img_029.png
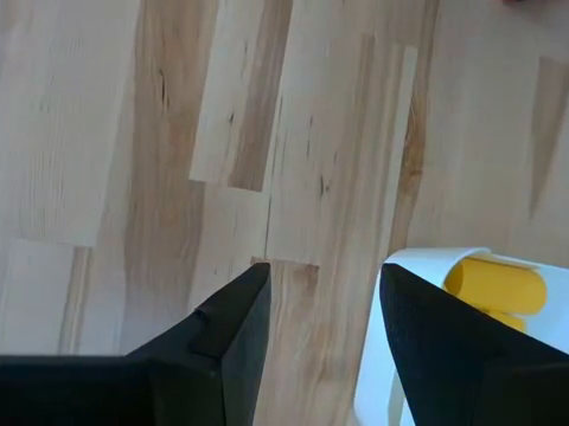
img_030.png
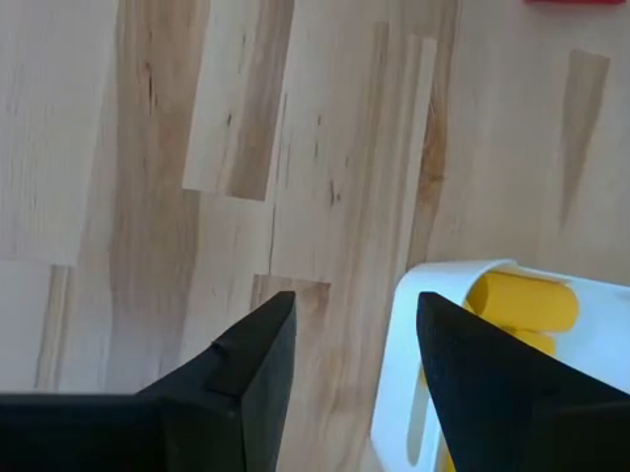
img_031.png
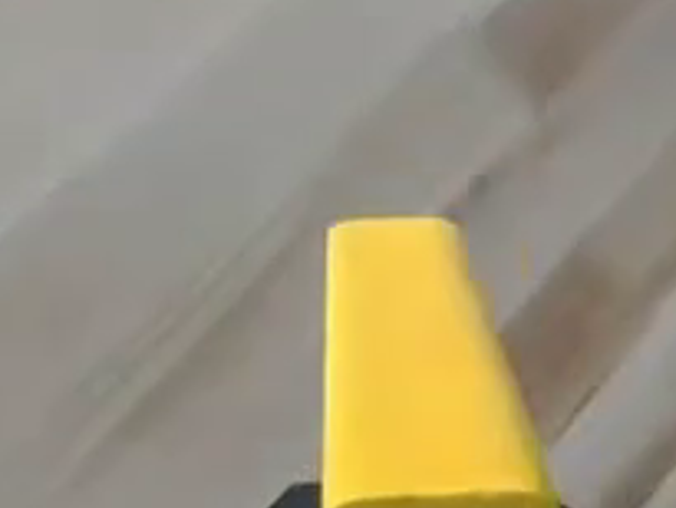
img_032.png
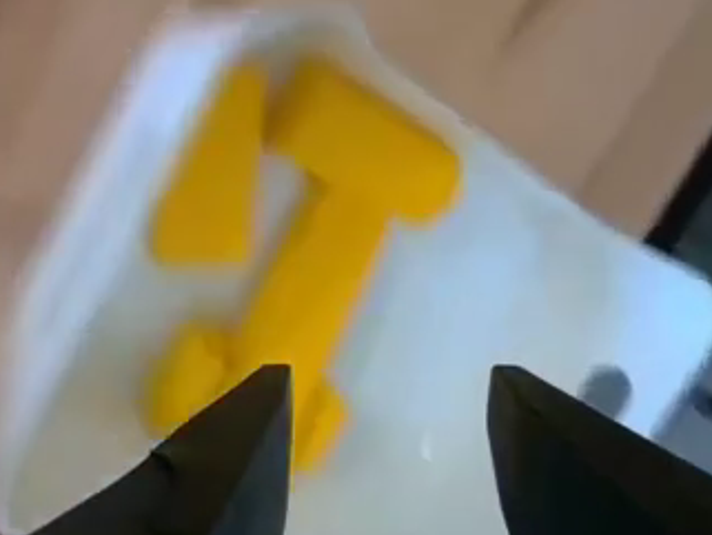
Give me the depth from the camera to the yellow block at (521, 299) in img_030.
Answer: It's about 232 millimeters away.
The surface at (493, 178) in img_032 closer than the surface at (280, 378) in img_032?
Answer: No
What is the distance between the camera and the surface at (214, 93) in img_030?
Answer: 229 millimeters or so.
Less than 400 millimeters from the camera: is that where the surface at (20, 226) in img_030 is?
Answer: Yes
